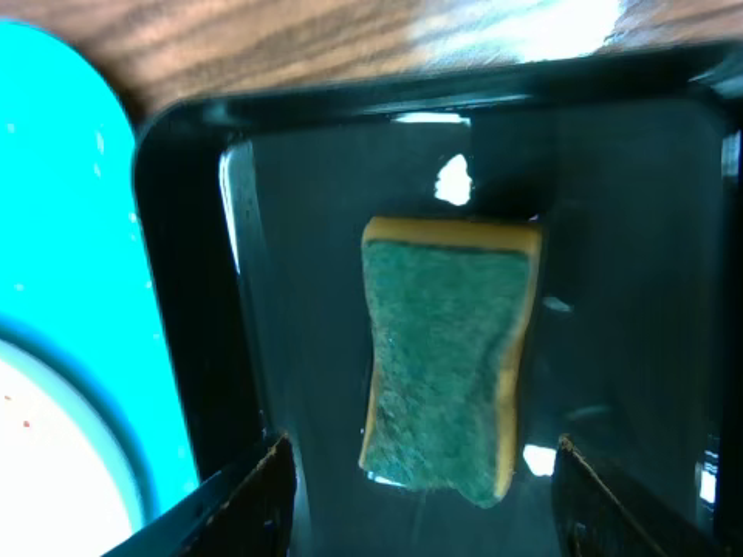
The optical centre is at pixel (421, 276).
Input: Find the sponge in the camera frame (x right, y down, z forward) and report its coordinates in mm.
Output: [9, -2, 151]
